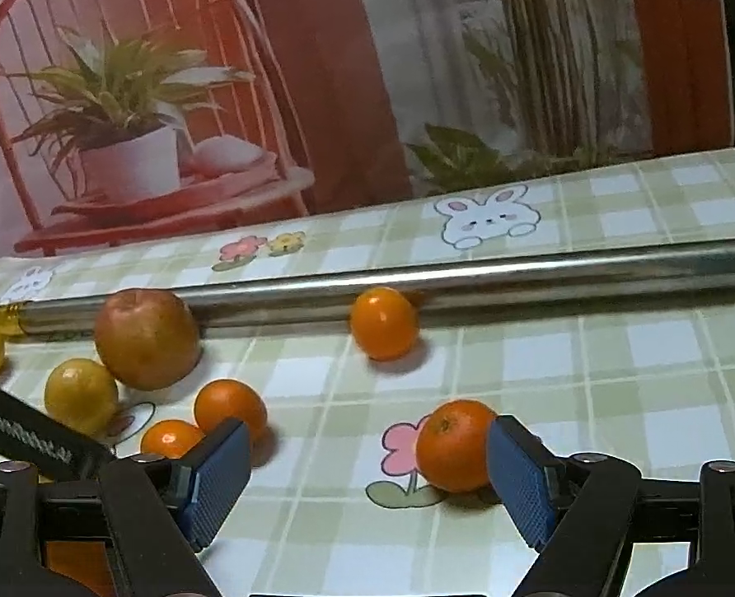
[request] Give me the depth of the point at (0, 246).
[reply] 82.8 centimetres.
[request] What's the depth to the point at (30, 106)?
[reply] 69.3 centimetres.
[request] is the point at (406, 508) closer than 34 centimetres to the camera
Answer yes or no.
[reply] Yes.
[request] If you measured from the camera, would the point at (348, 571) or the point at (156, 329) be closer?
[reply] The point at (348, 571).
[request] For this image, determine the depth of the point at (45, 144).
[reply] 72.4 centimetres.
[request] Compute the depth of the point at (222, 135) in camera coordinates.
[reply] 70.2 centimetres.
